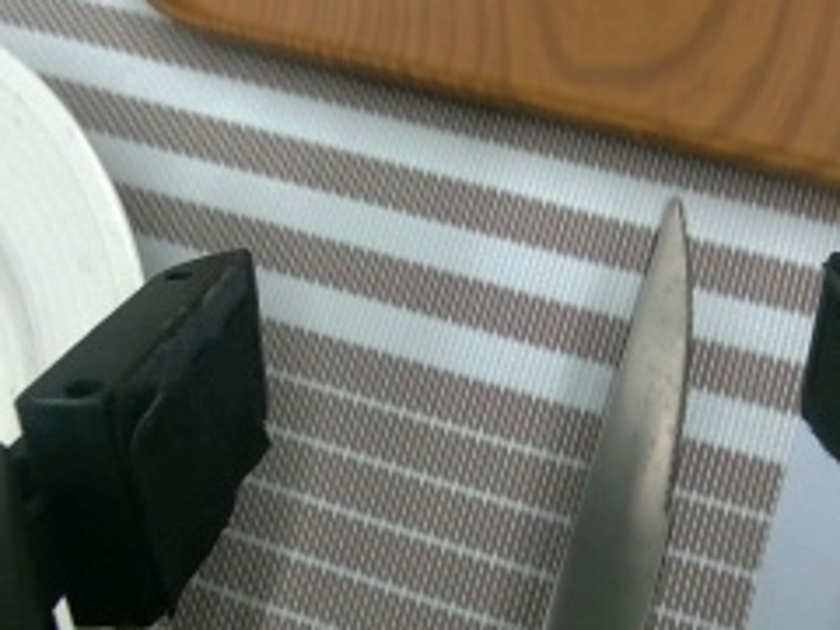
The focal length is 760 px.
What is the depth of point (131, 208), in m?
0.193
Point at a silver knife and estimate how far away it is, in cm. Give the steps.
Position in the image: (624, 484)
Edges: (590, 470), (671, 493)
Apparent size = sqrt((671 - 590)^2 + (493 - 470)^2) = 84 px
Real size: about 1.8 cm
Distance = focal length * real size / apparent size = 760 * 1.8 / 84 = 16.3 cm
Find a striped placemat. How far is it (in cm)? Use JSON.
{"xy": [407, 257], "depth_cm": 18.4}
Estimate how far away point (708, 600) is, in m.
0.165
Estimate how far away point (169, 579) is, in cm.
7.7
